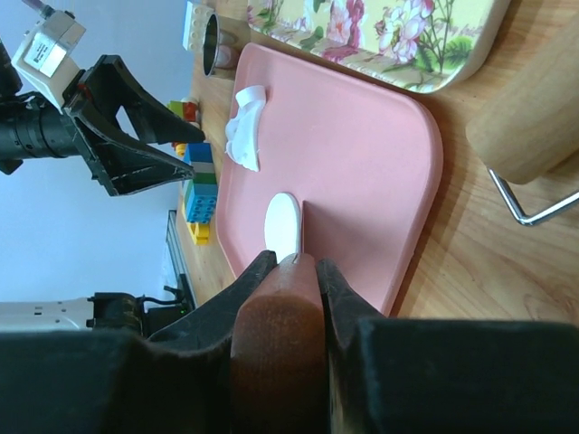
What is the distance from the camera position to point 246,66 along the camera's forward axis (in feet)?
1.318

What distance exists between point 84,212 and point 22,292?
228mm

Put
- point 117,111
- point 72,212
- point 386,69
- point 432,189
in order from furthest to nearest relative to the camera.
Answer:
point 72,212 → point 117,111 → point 386,69 → point 432,189

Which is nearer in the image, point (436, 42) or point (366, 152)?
point (436, 42)

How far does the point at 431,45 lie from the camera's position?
17.7 cm

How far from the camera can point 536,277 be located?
0.133 meters

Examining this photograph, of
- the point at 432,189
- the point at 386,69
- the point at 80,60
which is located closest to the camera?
the point at 432,189

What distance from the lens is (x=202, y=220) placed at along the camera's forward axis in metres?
0.556

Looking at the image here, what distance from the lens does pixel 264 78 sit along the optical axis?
14.54 inches

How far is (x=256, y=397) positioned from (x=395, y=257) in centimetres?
13.9

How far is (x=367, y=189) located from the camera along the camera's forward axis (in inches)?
8.74

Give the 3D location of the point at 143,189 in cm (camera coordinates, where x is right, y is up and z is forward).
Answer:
(-14.9, 2.8, 40.7)

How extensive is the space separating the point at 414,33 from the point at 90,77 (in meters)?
0.322

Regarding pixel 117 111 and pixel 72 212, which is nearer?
pixel 117 111

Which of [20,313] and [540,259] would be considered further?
[20,313]

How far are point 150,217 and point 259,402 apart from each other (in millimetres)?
857

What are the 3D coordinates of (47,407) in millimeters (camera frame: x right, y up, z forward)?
(-22, -17, 36)

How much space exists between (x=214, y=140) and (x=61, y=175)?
0.401m

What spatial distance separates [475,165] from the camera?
157 mm

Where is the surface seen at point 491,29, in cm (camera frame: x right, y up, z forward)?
(7.8, 7.2, 14.2)

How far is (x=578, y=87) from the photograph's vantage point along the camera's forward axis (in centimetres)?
9.7

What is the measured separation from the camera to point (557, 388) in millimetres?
34

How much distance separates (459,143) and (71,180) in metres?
0.792
